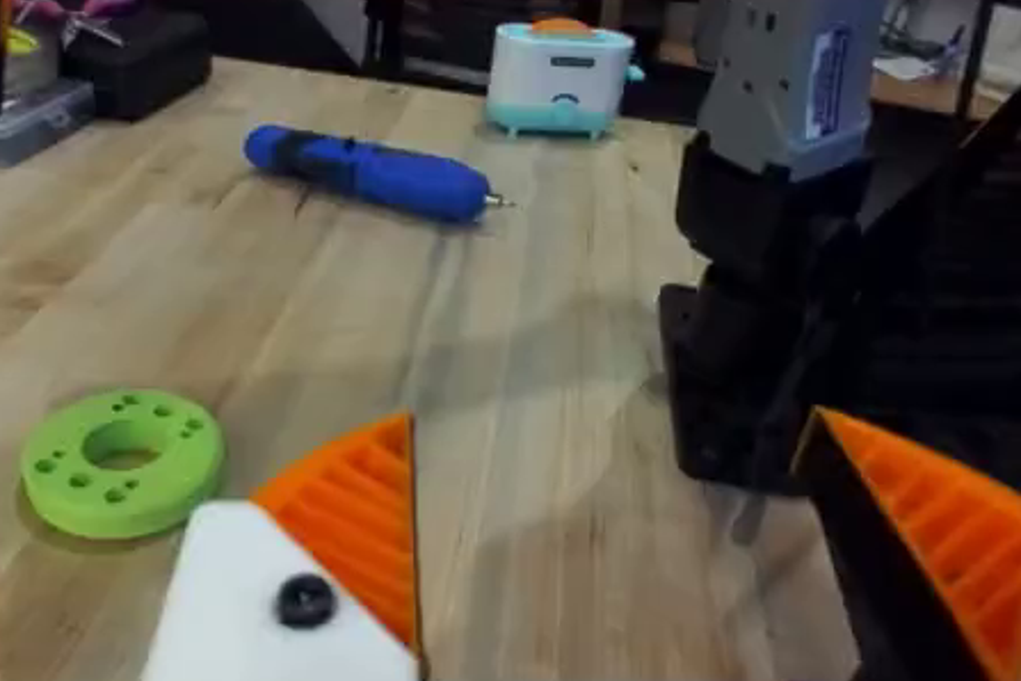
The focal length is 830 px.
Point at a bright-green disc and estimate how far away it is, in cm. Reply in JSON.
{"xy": [126, 451], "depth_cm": 40.4}
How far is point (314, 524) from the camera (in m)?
0.146
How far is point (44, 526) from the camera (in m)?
0.364
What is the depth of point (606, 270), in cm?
61.1
